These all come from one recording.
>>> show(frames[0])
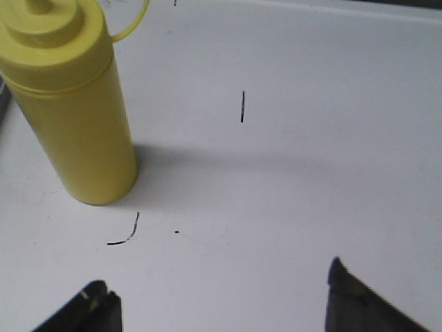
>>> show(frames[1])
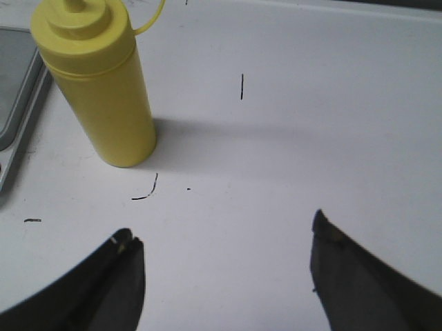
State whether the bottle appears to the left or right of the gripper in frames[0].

Left

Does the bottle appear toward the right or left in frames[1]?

Left

